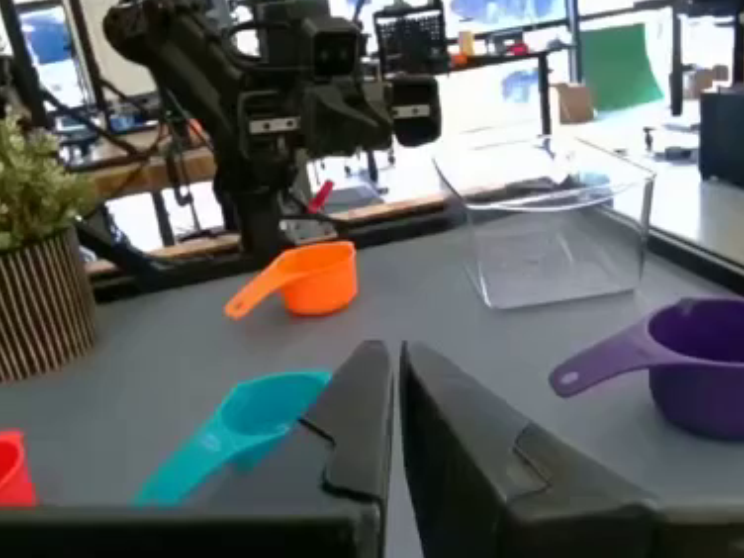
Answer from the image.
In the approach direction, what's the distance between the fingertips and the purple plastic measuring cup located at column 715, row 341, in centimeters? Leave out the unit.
25.7
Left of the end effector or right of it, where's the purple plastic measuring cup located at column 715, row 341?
right
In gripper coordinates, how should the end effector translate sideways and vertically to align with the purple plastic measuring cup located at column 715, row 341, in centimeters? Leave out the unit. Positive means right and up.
21.2, -12.0
